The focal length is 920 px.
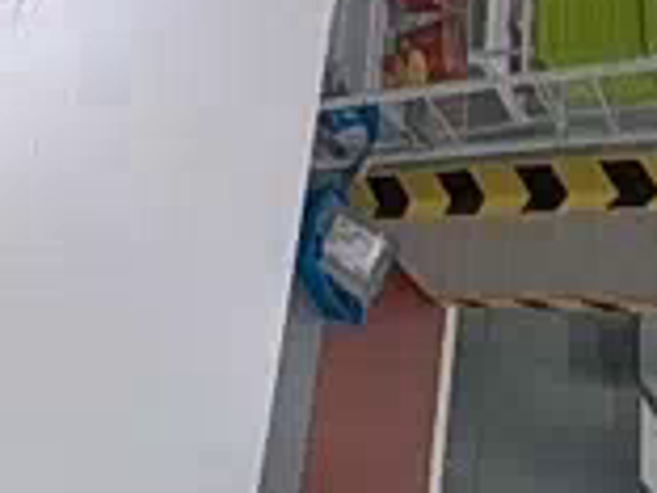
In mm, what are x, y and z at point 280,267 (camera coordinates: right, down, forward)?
(-26, 10, 468)

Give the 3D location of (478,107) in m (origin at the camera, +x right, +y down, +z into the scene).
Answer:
(0.338, -0.329, 2.228)

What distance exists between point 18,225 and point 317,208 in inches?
73.25

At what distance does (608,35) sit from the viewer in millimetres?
1546

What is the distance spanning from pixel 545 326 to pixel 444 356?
131.9 cm

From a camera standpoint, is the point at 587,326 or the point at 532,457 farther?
the point at 587,326

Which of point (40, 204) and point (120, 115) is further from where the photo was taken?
point (120, 115)

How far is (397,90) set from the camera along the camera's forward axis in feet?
5.310

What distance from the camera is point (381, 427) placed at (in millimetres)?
2717

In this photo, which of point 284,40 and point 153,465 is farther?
point 284,40

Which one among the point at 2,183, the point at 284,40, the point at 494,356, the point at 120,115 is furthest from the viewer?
the point at 494,356

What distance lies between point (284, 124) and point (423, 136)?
1363mm

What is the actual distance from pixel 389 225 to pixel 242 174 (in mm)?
2111

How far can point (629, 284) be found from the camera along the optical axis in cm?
268.9

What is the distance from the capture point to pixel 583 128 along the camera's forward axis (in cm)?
178.3

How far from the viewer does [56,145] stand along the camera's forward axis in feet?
1.066

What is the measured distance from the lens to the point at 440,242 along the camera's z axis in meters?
2.613

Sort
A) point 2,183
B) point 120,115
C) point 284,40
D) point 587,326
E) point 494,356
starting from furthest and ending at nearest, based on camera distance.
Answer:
1. point 587,326
2. point 494,356
3. point 284,40
4. point 120,115
5. point 2,183

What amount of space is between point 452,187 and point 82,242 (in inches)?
80.07

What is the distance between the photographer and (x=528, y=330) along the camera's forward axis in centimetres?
416.5

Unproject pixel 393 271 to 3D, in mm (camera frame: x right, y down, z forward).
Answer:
(181, 72, 2846)

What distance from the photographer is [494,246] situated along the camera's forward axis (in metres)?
2.582

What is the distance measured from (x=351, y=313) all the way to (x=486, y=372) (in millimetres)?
1459
